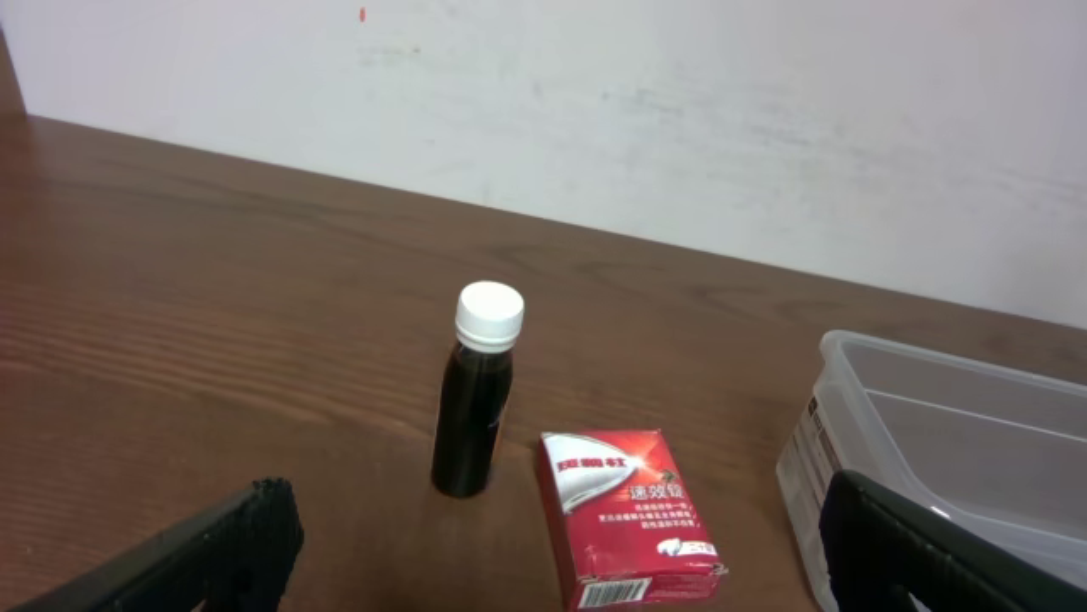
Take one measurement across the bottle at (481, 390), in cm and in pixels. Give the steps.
Actual size ≈ 3.0 cm
Edges: (444, 383), (507, 396)
Size in the image = √((507 - 444)² + (396 - 383)²) = 64 px
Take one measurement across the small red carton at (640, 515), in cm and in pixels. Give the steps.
Actual size ≈ 7.2 cm
Edges: (548, 522), (695, 511)
Size in the image = √((695 - 548)² + (522 - 511)²) = 147 px
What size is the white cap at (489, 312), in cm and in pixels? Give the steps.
Actual size ≈ 3.0 cm
Edges: (482, 350), (496, 283)
Size in the image = √((496 - 482)² + (350 - 283)²) = 68 px
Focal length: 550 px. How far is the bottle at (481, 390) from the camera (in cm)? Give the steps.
Depth = focal length × actual size / size in the image = 550 × 3.0 / 64 = 25.8 cm
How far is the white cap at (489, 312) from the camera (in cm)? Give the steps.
Depth = focal length × actual size / size in the image = 550 × 3.0 / 68 = 24.3 cm
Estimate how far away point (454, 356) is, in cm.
25.3
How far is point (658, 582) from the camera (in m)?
0.242
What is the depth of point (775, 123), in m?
0.535
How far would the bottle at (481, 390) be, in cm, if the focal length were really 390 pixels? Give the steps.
Depth = focal length × actual size / size in the image = 390 × 3.0 / 64 = 18.3 cm
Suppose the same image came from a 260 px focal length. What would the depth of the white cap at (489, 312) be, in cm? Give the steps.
Depth = focal length × actual size / size in the image = 260 × 3.0 / 68 = 11.5 cm
